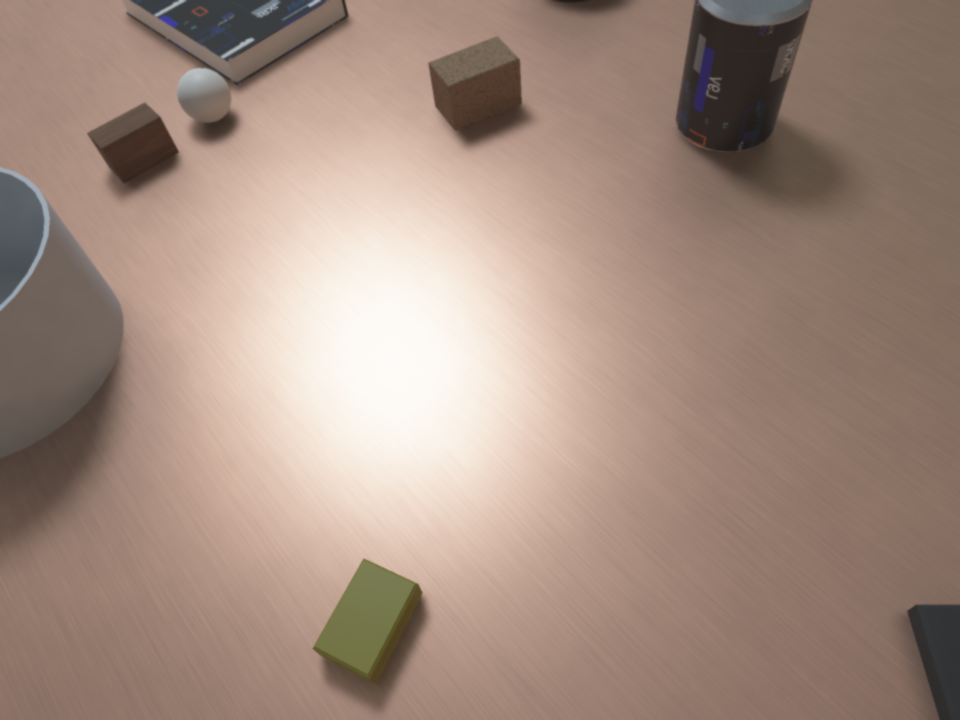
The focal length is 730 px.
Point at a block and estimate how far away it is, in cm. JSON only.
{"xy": [133, 142], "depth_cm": 57.6}
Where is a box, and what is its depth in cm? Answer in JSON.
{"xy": [476, 82], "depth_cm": 56.7}
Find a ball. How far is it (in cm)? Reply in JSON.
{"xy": [204, 95], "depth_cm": 59.4}
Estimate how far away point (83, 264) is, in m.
0.465
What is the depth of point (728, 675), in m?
0.350
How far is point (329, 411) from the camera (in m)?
0.453
